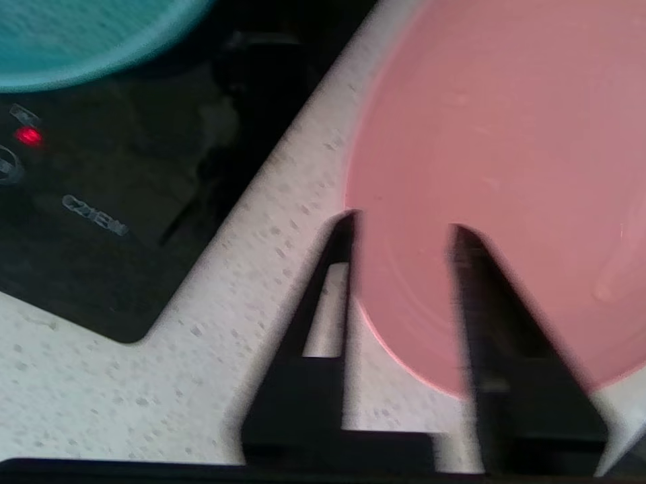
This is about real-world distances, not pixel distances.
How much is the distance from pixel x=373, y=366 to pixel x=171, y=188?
12 centimeters
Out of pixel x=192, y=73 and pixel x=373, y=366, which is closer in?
Pixel x=192, y=73
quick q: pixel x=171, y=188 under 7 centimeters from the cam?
No
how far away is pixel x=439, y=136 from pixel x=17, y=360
19 centimeters
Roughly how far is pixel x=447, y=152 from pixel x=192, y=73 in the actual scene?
10 centimeters
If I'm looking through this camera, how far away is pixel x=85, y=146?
16 centimeters
